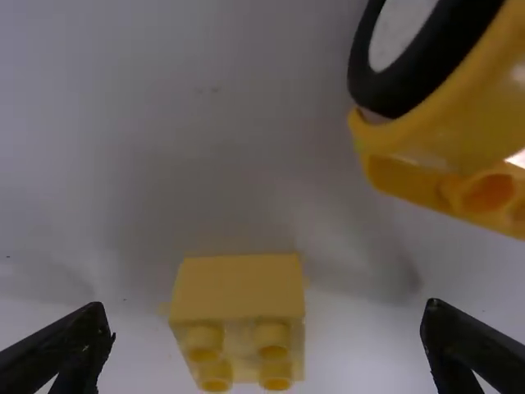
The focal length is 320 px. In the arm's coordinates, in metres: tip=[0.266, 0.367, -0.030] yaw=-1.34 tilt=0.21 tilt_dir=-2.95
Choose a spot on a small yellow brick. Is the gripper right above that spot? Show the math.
Small yellow brick: pixel (239, 289)
Going straight down, the gripper lands at: (265, 318)
Gap right in the picture ≈ -0.007 m
Gap up in the picture ≈ 0.020 m
Picture right, in the arm's axes = (cos(yaw), sin(yaw)) = (cos(-1.34), sin(-1.34)) = (0.229, -0.973)
Picture up, in the arm's axes = (-sin(yaw), cos(yaw)) = (0.973, 0.229)
Move = gap right × picture right + gap up × picture up = -0.007 × (0.229, -0.973) + 0.020 × (0.973, 0.229) = (0.018, 0.011) m
Target = tip + move = (0.266, 0.367) + (0.018, 0.011) = (0.284, 0.378) m
Distance to move = √(0.018² + 0.011²) = 0.021 m
Lined up (within 0.02 m)? 0.021 ≥ 0.02, so no
